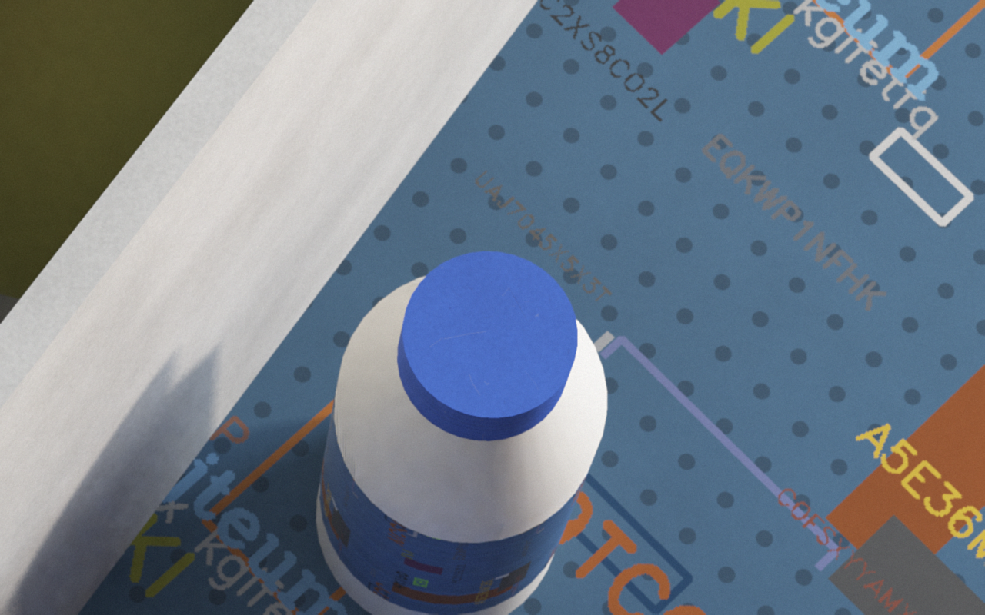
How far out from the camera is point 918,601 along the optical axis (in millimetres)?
727

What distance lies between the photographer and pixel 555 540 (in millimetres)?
688

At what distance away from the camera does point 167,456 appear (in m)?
0.695

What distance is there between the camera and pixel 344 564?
2.306 feet

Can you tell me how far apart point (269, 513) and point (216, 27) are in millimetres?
104

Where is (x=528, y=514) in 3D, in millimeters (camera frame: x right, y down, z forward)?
(6, 37, 646)

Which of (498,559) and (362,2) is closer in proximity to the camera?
(362,2)

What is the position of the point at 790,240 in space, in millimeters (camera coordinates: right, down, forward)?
(61, -14, 751)

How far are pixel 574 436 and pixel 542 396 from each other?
27 millimetres

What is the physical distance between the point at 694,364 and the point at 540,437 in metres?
0.111

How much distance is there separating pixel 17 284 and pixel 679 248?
0.467ft

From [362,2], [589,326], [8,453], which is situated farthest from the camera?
[589,326]

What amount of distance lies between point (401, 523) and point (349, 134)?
2.82 inches

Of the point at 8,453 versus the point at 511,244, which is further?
the point at 511,244

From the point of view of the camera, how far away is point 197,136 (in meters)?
0.563

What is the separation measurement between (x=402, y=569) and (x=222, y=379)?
0.053m

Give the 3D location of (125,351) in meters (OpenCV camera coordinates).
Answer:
(-0.060, 0.007, 0.602)

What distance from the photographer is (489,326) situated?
0.621m

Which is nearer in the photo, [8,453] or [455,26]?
[8,453]

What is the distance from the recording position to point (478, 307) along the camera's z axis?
62.2 cm

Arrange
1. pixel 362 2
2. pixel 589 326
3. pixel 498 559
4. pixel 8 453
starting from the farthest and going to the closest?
pixel 589 326, pixel 498 559, pixel 362 2, pixel 8 453

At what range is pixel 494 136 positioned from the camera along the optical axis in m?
0.752

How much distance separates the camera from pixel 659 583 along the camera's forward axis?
2.374ft
